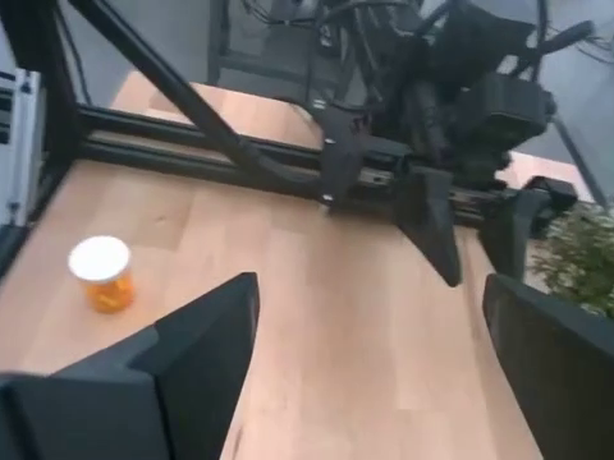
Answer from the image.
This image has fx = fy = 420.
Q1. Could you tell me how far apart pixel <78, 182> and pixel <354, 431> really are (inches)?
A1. 15.4 in.

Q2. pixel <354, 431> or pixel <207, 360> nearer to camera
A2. Pixel <207, 360>.

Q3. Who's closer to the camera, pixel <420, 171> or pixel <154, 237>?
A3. Pixel <420, 171>.

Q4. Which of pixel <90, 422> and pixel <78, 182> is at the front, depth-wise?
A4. Pixel <90, 422>.

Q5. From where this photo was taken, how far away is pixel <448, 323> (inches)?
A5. 17.8 in.

